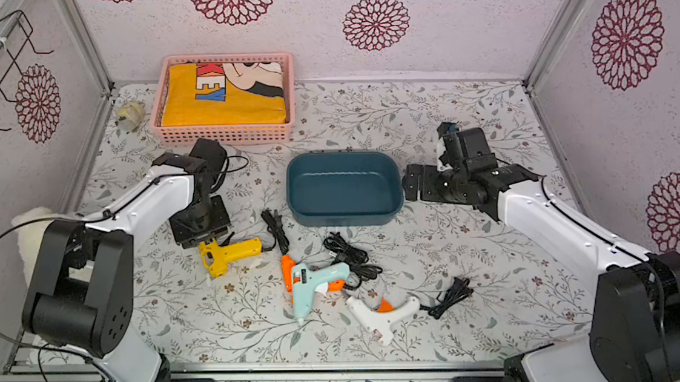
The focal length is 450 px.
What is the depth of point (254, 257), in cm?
89.8
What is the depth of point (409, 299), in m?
0.851
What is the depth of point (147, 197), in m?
0.568
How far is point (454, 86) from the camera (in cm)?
124.1
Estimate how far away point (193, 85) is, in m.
1.133
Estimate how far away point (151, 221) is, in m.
0.561
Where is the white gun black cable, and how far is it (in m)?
(459, 289), 0.868 m
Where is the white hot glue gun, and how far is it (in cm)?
(379, 322), 82.7 cm
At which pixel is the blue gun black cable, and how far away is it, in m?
(357, 261), 0.891 m
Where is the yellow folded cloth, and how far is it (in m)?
(237, 92), 1.132 m
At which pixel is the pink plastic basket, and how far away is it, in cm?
(258, 134), 107.5 cm
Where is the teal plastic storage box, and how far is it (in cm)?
(322, 188), 103.1 cm
